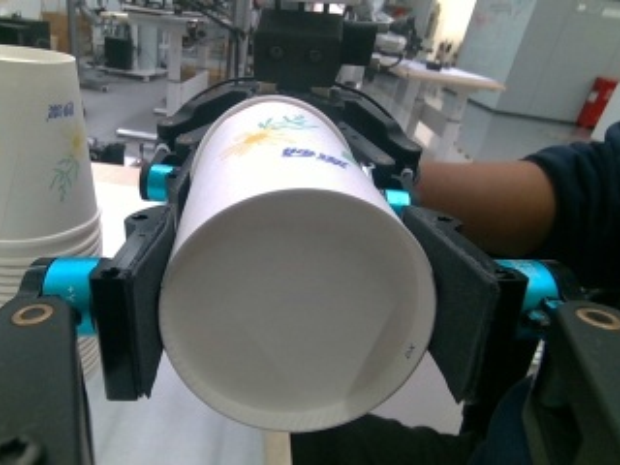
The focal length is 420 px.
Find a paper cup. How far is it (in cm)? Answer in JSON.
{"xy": [22, 196], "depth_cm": 19.0}
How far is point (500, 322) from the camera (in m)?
0.07
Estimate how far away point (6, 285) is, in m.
0.20
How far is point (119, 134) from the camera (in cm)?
265.8
